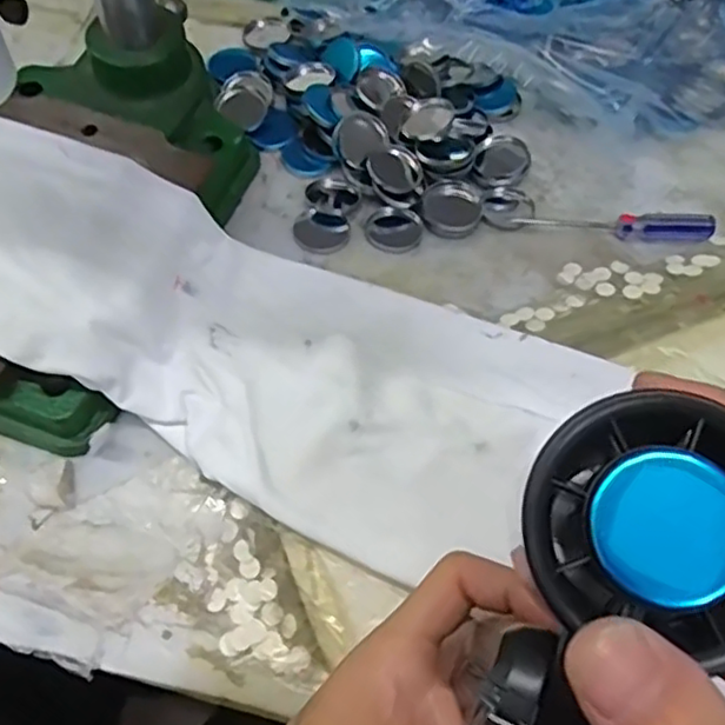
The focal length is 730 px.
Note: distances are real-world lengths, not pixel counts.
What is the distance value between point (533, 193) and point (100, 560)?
303 millimetres

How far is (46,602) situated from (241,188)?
0.242m

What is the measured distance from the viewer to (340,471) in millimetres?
318

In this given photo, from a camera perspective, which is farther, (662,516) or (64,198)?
(64,198)

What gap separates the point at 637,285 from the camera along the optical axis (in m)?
0.375

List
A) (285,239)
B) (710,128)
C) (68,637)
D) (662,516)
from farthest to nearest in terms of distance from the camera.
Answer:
(710,128)
(285,239)
(68,637)
(662,516)

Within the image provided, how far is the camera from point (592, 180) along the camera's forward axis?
0.432 meters

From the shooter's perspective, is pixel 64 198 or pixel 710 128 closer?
pixel 64 198

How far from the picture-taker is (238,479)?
1.044 feet

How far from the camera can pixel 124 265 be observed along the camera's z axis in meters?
0.350

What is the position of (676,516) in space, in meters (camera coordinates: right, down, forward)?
(0.064, 0.031, 0.148)

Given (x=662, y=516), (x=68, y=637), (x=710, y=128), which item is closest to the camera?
(x=662, y=516)

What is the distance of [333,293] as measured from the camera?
0.375m

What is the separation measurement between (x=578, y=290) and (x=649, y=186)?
0.325ft

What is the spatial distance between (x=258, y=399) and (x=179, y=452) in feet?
0.145

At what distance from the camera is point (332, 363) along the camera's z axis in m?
0.336

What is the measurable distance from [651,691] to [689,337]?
260mm

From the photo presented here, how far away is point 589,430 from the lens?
0.520 ft

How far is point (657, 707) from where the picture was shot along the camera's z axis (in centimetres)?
12.9

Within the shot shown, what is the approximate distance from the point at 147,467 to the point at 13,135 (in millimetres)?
187

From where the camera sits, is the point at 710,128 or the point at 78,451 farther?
the point at 710,128

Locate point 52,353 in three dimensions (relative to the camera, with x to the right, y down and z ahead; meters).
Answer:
(-0.139, -0.004, 0.328)

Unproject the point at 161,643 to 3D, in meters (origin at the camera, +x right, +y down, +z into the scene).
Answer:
(-0.084, 0.118, 0.308)
